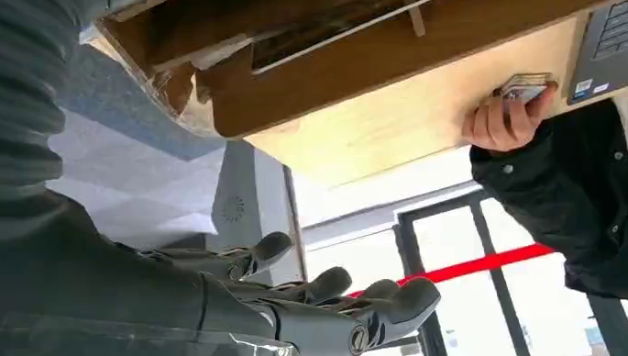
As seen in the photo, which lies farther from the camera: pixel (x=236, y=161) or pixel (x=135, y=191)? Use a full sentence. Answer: Given pixel (x=236, y=161) and pixel (x=135, y=191), the farther one from the lens is pixel (x=135, y=191).
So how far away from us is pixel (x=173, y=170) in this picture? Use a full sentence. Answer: Pixel (x=173, y=170) is at a depth of 2.14 m.
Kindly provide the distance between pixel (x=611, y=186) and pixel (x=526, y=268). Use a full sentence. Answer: The distance separating pixel (x=611, y=186) and pixel (x=526, y=268) is roughly 2.64 m.
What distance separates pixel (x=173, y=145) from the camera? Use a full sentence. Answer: Looking through the camera, pixel (x=173, y=145) is about 1.90 m away.
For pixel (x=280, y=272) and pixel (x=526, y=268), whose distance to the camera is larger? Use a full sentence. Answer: Of pixel (x=280, y=272) and pixel (x=526, y=268), the one farther from the camera is pixel (x=526, y=268).
